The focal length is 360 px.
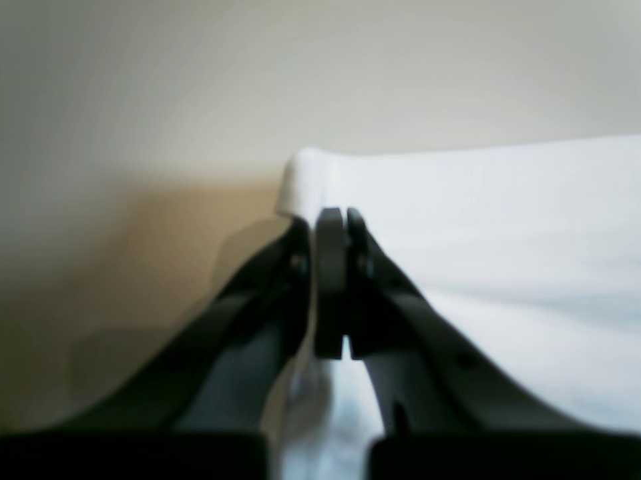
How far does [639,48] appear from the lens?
0.591 ft

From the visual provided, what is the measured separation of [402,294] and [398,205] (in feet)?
0.30

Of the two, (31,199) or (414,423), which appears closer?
(414,423)

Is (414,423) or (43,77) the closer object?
(414,423)

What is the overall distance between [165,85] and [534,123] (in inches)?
7.40

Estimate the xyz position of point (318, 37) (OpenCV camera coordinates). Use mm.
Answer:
(-1, -104, 186)

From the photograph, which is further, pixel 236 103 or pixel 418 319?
pixel 236 103

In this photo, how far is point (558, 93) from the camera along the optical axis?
0.593 ft

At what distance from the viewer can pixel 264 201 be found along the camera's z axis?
0.18 metres

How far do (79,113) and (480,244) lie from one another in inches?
8.21

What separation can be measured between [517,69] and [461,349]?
17.3 cm

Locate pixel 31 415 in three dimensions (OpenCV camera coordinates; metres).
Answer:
(-0.146, 0.089, 0.183)

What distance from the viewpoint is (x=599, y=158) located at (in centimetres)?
16.9

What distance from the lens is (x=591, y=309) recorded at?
0.537 ft

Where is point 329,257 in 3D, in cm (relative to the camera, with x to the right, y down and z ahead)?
(0.3, 0.5, 10.1)

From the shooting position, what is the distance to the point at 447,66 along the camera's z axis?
0.600ft

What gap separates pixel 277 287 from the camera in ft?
0.29

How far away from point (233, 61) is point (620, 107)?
19.8 centimetres

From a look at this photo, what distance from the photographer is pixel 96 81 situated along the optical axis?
0.614 feet

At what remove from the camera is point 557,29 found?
0.18 meters

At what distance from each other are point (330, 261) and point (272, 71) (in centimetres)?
12.8
